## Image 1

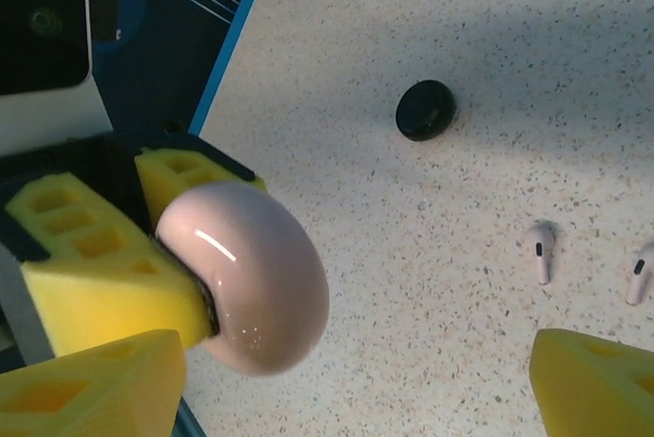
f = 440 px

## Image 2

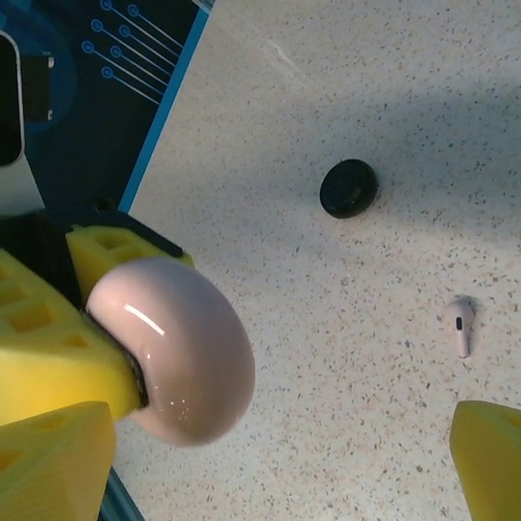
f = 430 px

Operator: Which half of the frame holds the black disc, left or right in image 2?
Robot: right
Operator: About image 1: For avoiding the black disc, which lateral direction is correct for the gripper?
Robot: left
